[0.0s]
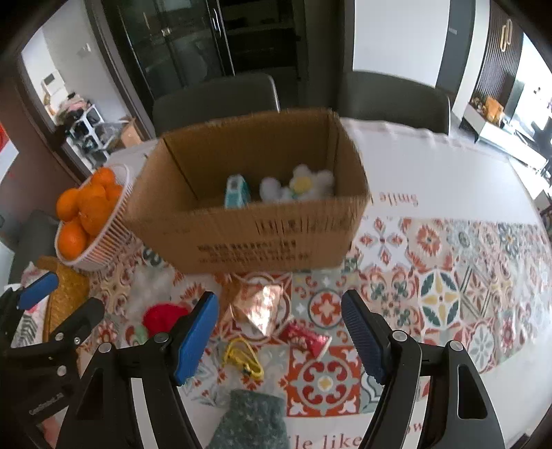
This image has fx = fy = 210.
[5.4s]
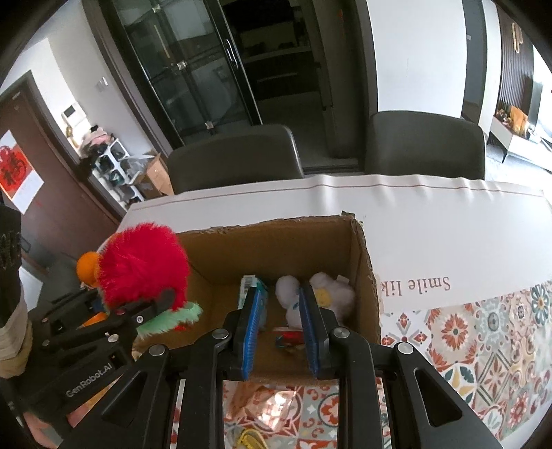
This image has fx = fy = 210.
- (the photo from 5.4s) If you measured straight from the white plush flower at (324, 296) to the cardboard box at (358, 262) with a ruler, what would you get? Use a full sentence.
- The segment joining the white plush flower at (324, 296) and the cardboard box at (358, 262) has a length of 6.3cm.
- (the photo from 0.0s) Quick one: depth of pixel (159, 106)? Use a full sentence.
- The distance between the lens and pixel (159, 106) is 45.7cm.
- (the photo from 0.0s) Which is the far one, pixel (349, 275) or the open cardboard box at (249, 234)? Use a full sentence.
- Checking pixel (349, 275) against the open cardboard box at (249, 234), the farther from the camera turns out to be pixel (349, 275).
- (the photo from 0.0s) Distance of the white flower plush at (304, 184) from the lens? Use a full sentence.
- The white flower plush at (304, 184) appears at a camera distance of 26.9cm.
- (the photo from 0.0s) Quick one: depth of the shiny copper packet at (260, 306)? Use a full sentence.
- Along the camera's viewing axis, the shiny copper packet at (260, 306) is 25.0cm out.
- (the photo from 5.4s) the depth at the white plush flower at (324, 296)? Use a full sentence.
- Seen from the camera, the white plush flower at (324, 296) lies at a depth of 23.6cm.
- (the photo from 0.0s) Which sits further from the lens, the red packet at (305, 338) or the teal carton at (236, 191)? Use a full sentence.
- Of the teal carton at (236, 191) and the red packet at (305, 338), the one farther from the camera is the teal carton.
